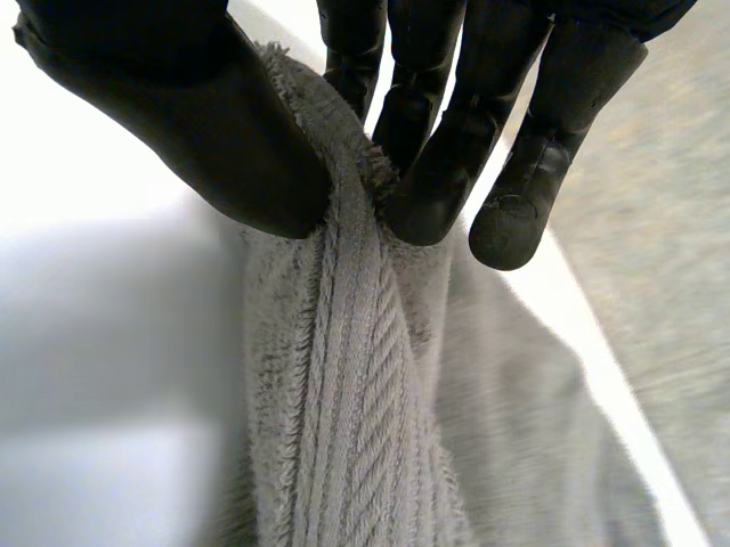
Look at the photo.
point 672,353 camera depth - 52.7 cm
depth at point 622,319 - 57.2 cm
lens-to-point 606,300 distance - 58.9 cm
